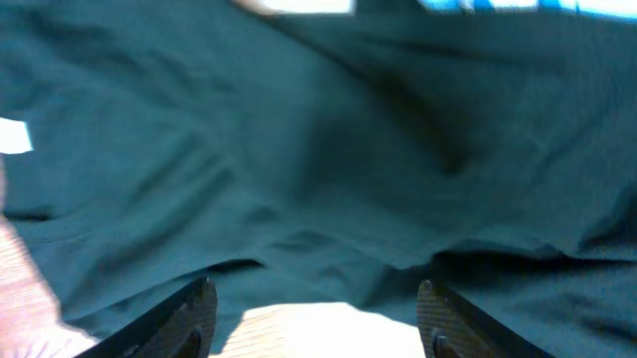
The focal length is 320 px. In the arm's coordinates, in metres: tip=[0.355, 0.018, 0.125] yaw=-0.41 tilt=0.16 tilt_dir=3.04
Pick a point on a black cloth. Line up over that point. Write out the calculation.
Black cloth: pixel (313, 158)
Going straight down, the gripper lands at: (346, 143)
Offset right in the image ≈ -0.022 m
Offset up in the image ≈ -0.013 m
Image right, in the arm's axes = (cos(yaw), sin(yaw)) = (cos(-0.41), sin(-0.41)) = (0.917, -0.399)
Image up, in the arm's axes = (-sin(yaw), cos(yaw)) = (0.399, 0.917)
Move = offset right × image right + offset up × image up = -0.022 × (0.917, -0.399) + (-0.013) × (0.399, 0.917) = (-0.025, -0.003) m
New position = tip + move = (0.355, 0.018) + (-0.025, -0.003) = (0.330, 0.015) m
Distance to move = √((-0.025)² + (-0.003)²) = 0.025 m
Already lined up (within 0.02 m)? 0.025 ≥ 0.02, so no
